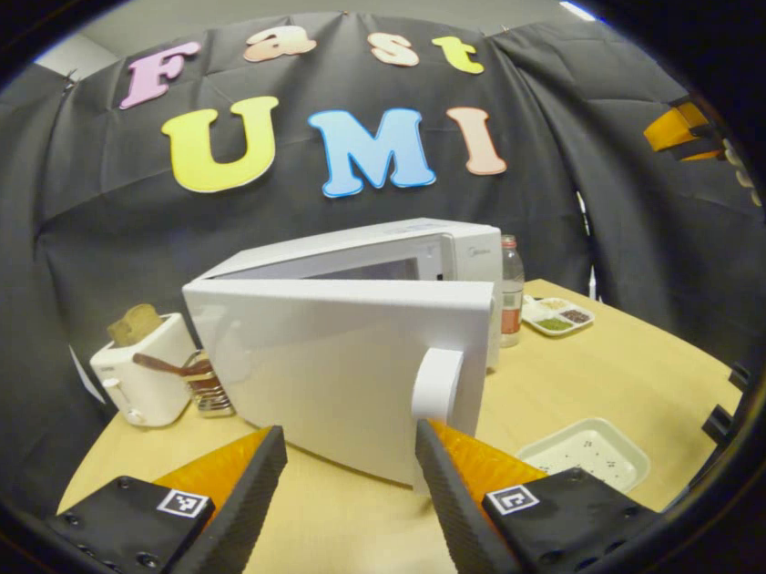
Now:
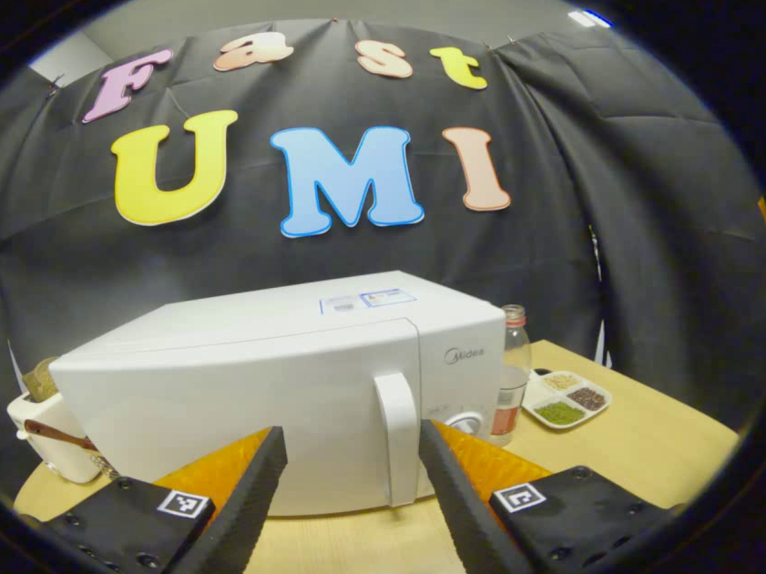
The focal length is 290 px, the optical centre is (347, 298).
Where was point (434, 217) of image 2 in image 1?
[443, 180]
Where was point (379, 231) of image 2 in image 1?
[401, 192]
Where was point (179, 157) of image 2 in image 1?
[230, 135]
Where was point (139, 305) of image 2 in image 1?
[205, 259]
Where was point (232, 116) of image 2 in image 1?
[274, 101]
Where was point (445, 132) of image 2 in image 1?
[449, 111]
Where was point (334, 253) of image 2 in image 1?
[366, 210]
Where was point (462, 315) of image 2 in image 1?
[477, 229]
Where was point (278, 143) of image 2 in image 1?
[315, 123]
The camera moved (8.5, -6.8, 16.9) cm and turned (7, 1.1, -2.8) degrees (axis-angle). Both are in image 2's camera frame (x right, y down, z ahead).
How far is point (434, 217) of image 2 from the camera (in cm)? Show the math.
In image 1: (443, 180)
Lens distortion: too large to triangulate
Estimated depth ≈ 71.2 cm
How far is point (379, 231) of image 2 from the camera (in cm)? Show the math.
In image 1: (401, 192)
Lens distortion: too large to triangulate
Estimated depth ≈ 68.9 cm
